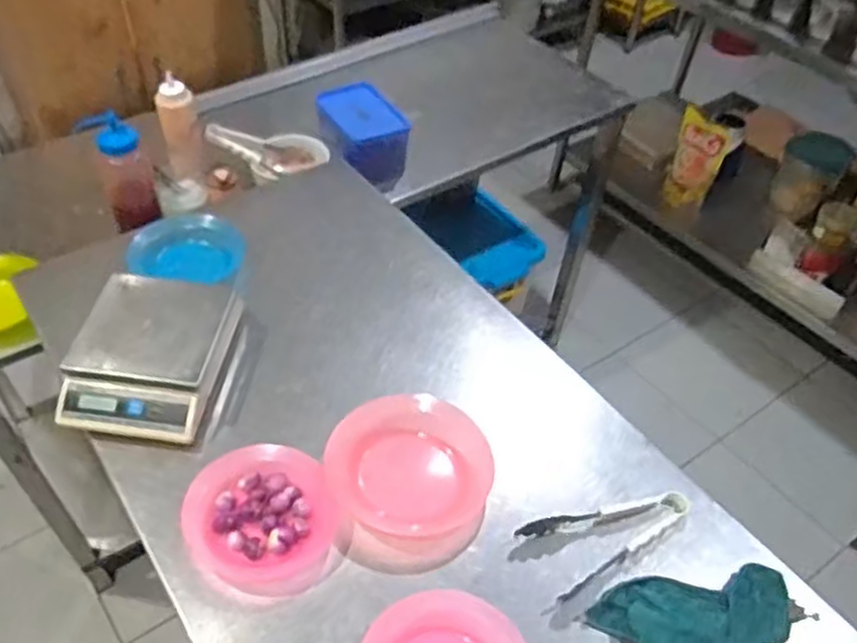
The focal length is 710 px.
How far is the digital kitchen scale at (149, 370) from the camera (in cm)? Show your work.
Opposite edges: (70, 346), (222, 369)
Physical size ≈ 19.9 cm
Size in pixels = √((222 - 70)² + (369 - 346)²) = 154 px
Distance = focal length × physical size / size in pixels = 710 × 19.9 / 154 = 91.7 cm
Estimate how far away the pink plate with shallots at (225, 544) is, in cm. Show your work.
Opposite edges: (180, 521), (337, 521)
Physical size ≈ 18.1 cm
Size in pixels = 337 - 180 = 157 px
Distance = focal length × physical size / size in pixels = 710 × 18.1 / 157 = 81.9 cm
